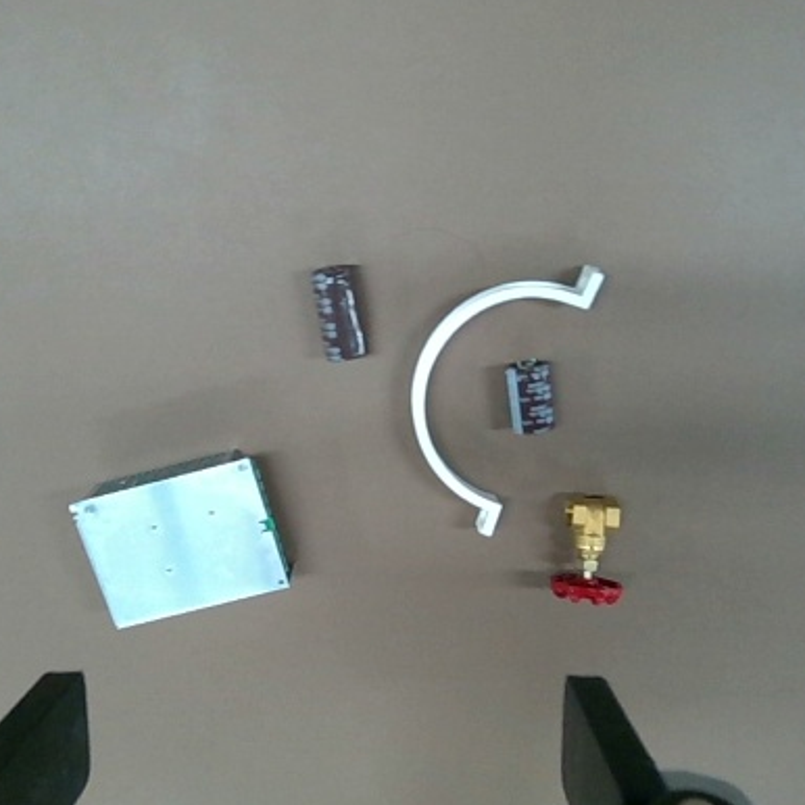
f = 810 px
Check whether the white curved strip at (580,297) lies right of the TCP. Yep
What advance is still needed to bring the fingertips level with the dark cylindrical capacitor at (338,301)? 38.3 cm
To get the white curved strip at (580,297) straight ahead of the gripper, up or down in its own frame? Up
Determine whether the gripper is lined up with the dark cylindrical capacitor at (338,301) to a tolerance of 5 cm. Nope
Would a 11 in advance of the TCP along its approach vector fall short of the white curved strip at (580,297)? Yep
